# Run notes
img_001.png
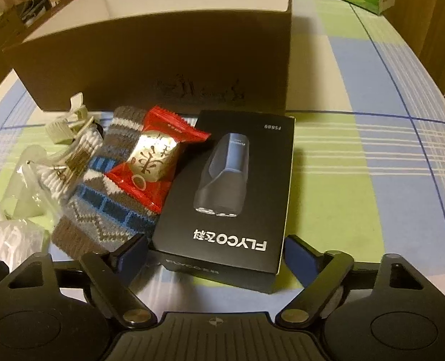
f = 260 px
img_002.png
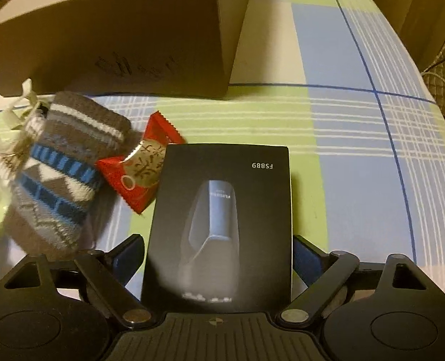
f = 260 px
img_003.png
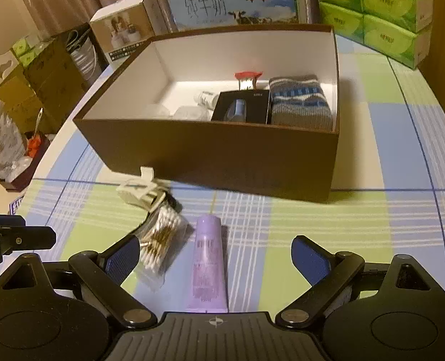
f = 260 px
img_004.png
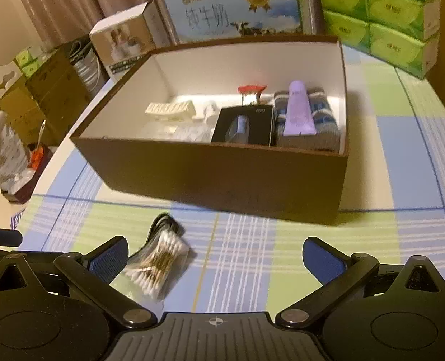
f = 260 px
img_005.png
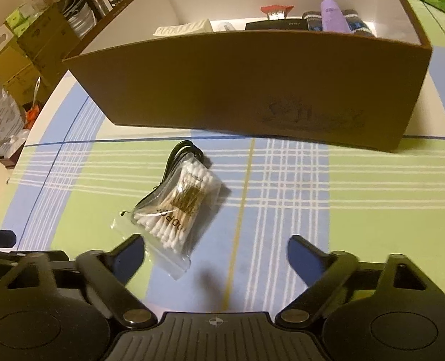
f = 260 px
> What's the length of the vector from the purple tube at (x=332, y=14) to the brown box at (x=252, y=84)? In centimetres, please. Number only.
19.7
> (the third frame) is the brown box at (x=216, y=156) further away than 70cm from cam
No.
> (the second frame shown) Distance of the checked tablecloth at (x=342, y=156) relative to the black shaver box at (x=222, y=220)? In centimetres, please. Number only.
13.2
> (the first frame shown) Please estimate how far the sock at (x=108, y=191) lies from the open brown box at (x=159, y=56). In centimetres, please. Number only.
12.4
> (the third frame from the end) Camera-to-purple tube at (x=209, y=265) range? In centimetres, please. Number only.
27.4
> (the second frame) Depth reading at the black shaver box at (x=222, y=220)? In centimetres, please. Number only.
12.9
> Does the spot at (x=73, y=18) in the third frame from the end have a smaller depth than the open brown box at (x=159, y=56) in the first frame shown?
No.
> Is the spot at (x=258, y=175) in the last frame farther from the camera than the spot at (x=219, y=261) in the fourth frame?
No.
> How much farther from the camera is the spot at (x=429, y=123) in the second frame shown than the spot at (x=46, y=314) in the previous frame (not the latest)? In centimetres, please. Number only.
16.5
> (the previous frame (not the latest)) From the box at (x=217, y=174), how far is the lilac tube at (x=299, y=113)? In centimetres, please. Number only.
17.1
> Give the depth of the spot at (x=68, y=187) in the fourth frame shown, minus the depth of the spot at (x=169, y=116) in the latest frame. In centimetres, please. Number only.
16.6
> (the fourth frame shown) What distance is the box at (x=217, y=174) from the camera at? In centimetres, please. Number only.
27.3
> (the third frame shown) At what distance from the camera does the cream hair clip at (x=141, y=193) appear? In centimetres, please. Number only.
32.3
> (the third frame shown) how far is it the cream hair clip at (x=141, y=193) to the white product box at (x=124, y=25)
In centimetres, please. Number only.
39.9
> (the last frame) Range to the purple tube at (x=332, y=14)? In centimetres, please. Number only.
27.7
